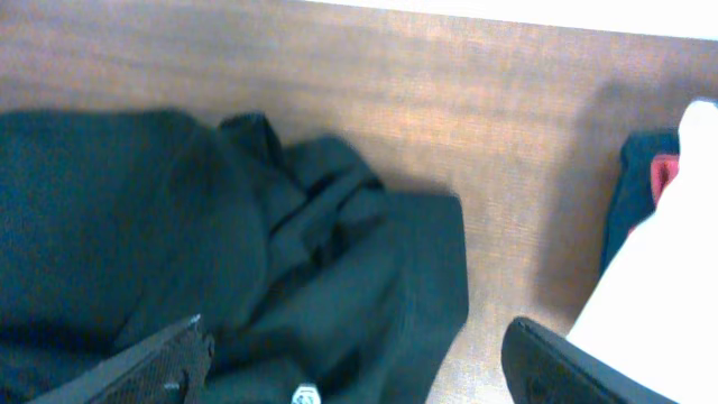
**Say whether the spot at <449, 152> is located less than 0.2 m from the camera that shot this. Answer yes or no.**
No.

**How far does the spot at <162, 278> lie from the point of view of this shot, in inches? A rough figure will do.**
The depth is 12 in.

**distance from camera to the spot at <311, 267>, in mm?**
About 294 mm.

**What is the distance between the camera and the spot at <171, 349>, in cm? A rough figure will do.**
That's 8 cm.

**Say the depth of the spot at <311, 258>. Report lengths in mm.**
That's 298 mm.

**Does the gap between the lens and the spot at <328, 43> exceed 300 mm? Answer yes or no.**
Yes.

